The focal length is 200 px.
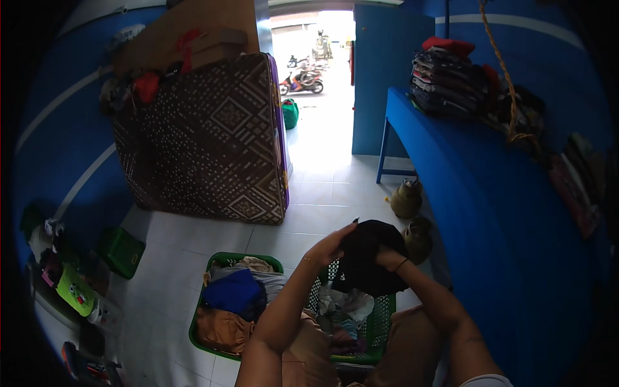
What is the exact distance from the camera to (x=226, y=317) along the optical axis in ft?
2.177

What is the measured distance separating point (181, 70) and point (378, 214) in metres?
1.801

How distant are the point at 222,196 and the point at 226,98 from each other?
2.293 feet

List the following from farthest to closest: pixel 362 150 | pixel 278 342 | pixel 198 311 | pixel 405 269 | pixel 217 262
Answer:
pixel 362 150 > pixel 217 262 > pixel 198 311 > pixel 405 269 > pixel 278 342

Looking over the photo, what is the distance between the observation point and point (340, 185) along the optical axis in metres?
1.773

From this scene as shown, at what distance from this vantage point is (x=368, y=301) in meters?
0.995

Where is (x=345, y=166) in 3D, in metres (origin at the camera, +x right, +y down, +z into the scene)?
(0.283, -0.283, 2.012)

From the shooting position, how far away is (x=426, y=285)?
34.6cm

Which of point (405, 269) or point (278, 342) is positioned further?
point (405, 269)

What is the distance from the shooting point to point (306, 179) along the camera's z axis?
1865 millimetres

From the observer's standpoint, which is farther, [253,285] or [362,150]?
[362,150]

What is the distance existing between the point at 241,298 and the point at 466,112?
1368 mm

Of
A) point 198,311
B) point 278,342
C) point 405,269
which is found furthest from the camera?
point 198,311

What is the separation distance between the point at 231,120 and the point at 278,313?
110.6cm

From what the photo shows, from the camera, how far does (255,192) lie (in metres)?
1.296

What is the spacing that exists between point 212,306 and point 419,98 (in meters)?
1.401

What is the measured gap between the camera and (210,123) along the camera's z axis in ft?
3.585

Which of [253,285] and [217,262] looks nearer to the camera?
[253,285]

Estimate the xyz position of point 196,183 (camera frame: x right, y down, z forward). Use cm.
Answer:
(-94.3, -8.3, 133.8)

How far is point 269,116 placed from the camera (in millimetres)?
1048

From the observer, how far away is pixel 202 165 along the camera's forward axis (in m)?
1.255

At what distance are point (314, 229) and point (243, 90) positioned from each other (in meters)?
1.052

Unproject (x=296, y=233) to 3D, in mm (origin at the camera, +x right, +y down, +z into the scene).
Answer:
(-156, 286, 1426)
